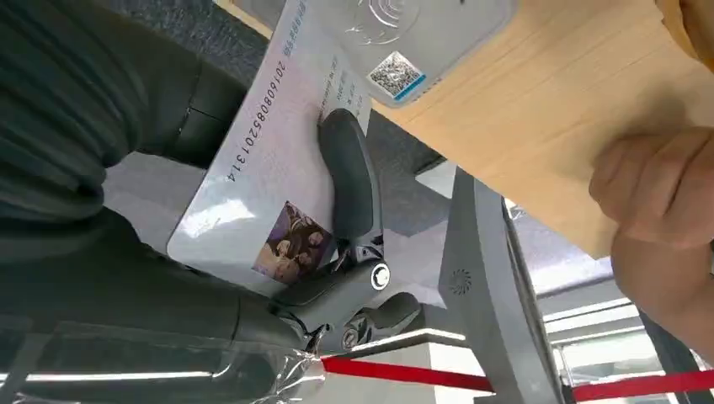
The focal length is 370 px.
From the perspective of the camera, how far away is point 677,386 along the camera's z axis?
1140mm

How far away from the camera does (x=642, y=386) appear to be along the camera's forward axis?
118.6cm

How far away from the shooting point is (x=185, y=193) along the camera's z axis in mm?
1761

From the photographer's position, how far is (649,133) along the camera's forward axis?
31.1 centimetres

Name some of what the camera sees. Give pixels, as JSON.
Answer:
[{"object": "grey sensor", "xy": [420, 42]}, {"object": "ID card", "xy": [270, 160]}]

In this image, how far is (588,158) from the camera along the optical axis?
0.333 metres
